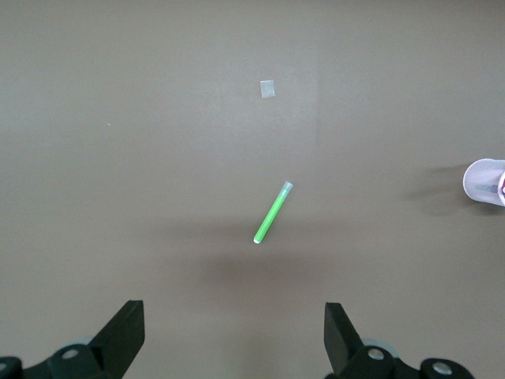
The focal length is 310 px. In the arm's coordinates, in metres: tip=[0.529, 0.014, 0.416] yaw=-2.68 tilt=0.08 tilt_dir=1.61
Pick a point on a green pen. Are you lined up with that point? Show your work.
Green pen: pixel (278, 204)
Going straight down, the gripper lands at: (256, 190)
Gap right in the picture ~ 0.040 m
Gap up in the picture ~ -0.027 m
Picture right, in the arm's axes = (cos(yaw), sin(yaw)) = (cos(-2.68), sin(-2.68)) = (-0.895, -0.445)
Picture up, in the arm's axes = (-sin(yaw), cos(yaw)) = (0.445, -0.895)
Move = gap right * picture right + gap up * picture up = 0.040 * (-0.895, -0.445) + (-0.027) * (0.445, -0.895) = (-0.048, 0.006) m
New position = tip + move = (0.529, 0.014) + (-0.048, 0.006) = (0.481, 0.020) m
Distance to move = sqrt((-0.048)**2 + 0.006**2) = 0.048 m
Lined up (within 0.02 m)? 0.048 >= 0.02, so no
